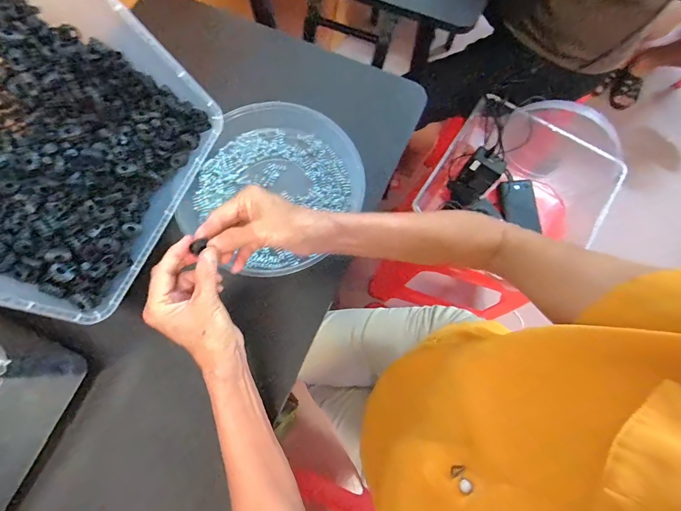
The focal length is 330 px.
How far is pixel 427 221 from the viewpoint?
13.54 inches

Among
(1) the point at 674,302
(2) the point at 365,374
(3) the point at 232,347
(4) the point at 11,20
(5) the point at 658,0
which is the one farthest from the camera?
(5) the point at 658,0

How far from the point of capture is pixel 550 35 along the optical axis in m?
0.687

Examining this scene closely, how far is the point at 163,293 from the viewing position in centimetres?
30.1

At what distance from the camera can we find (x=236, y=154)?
464mm

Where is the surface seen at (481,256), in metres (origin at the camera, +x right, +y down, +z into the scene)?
(0.149, 0.001, 0.349)

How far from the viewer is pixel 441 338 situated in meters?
0.461

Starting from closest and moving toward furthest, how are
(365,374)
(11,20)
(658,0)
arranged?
1. (11,20)
2. (365,374)
3. (658,0)

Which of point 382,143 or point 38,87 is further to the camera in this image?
point 382,143

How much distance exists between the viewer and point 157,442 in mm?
517

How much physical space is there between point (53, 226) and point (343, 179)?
1.106ft

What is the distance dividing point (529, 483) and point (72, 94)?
55.5 centimetres

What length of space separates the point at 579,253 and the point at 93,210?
506mm

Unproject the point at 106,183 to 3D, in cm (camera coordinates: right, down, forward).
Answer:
(-28.0, -8.6, 39.7)

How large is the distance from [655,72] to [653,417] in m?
1.905

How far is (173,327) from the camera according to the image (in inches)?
11.64

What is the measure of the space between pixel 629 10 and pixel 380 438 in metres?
0.813

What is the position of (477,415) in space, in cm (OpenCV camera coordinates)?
(11.1, 12.9, 26.7)

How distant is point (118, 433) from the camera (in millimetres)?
479

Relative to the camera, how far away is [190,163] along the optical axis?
1.388ft

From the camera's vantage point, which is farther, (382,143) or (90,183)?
(382,143)

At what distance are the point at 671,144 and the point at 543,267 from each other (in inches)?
70.11

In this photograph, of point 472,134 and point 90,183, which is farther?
point 472,134
